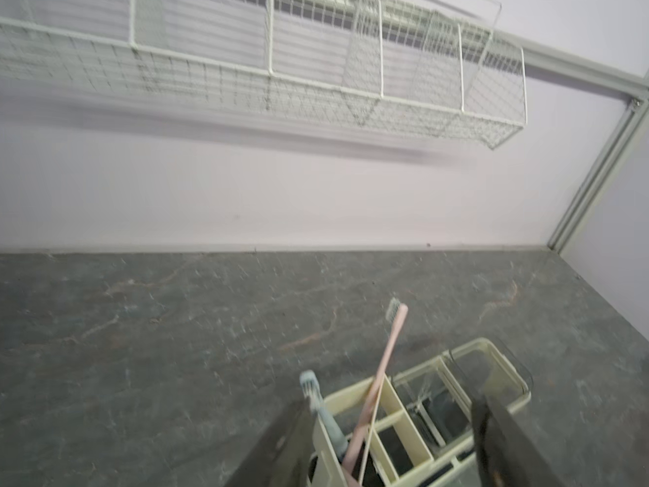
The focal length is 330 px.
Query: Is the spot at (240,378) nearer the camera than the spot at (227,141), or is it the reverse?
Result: spot at (240,378)
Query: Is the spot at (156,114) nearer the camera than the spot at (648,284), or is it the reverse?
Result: spot at (156,114)
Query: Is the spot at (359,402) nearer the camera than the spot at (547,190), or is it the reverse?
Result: spot at (359,402)
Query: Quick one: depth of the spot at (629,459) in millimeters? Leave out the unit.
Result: 379
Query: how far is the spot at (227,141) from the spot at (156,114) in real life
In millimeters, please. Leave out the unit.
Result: 91
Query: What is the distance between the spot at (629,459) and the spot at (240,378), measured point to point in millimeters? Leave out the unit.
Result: 509
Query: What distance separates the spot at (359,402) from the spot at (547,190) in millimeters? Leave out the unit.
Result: 677
